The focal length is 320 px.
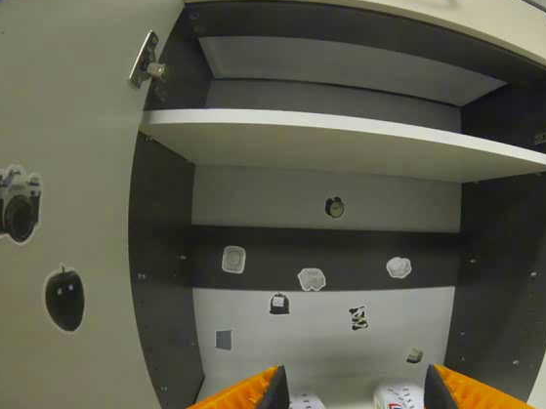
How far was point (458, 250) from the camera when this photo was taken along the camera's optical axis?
489 mm

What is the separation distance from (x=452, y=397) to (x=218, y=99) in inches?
21.41

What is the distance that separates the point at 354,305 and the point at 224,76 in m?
0.50

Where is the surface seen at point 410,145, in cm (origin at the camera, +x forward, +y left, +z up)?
(29.9, -14.1, 7.3)

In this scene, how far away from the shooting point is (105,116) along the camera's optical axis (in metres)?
0.20

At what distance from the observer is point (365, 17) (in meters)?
0.28

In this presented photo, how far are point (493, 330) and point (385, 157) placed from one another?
35.7 cm

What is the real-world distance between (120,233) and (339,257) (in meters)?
0.34

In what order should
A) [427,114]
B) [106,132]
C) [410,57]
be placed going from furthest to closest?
[427,114] > [410,57] > [106,132]

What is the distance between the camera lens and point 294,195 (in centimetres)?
48.2

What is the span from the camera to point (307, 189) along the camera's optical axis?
483 millimetres

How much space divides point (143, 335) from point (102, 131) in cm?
21.5

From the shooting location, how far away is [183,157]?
0.42 metres

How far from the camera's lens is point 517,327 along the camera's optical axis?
0.31 metres

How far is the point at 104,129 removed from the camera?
20.7 centimetres

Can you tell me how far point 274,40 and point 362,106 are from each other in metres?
0.23

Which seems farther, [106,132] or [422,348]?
[422,348]

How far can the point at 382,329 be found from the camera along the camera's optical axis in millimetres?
483

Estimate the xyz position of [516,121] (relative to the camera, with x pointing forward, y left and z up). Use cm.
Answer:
(35.6, -35.8, 16.0)

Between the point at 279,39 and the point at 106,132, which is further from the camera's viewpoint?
the point at 279,39

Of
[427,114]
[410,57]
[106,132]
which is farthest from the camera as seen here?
[427,114]

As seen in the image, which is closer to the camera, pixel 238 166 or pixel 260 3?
pixel 260 3

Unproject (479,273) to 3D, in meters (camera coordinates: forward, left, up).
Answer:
(0.427, -0.341, -0.131)
